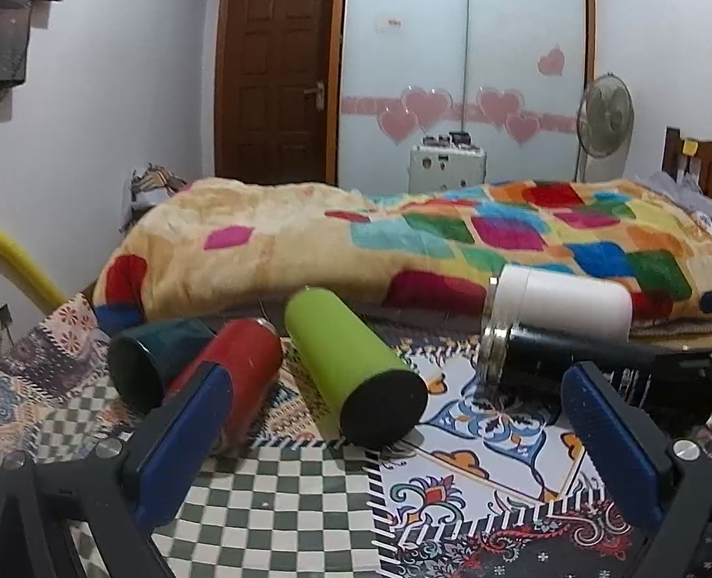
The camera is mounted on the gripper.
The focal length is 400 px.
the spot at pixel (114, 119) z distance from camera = 149 cm
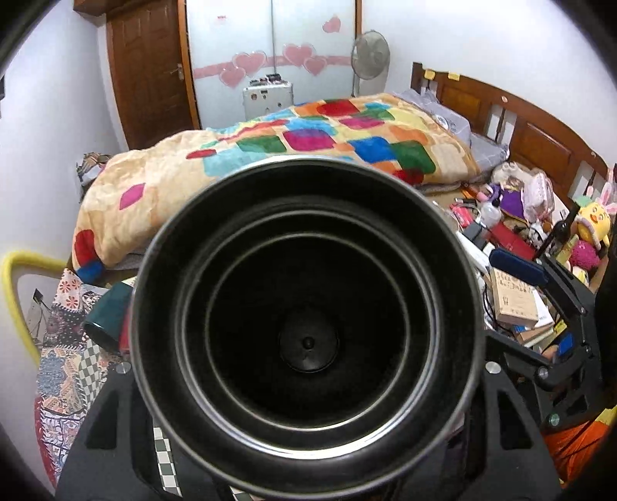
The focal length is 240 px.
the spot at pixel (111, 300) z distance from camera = 22 cm
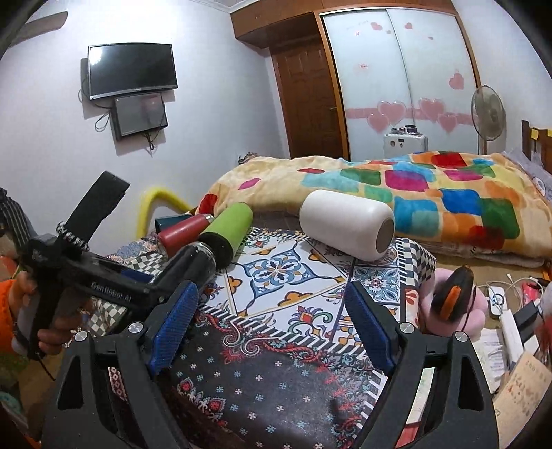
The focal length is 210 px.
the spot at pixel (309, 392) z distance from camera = 14 cm
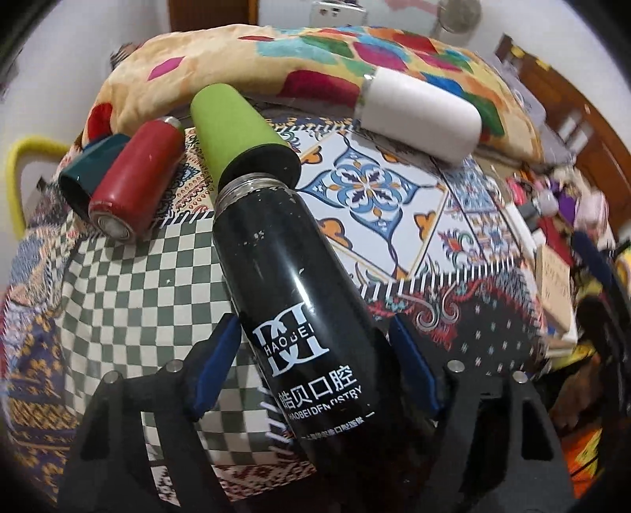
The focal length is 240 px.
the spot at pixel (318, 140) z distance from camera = 25 cm
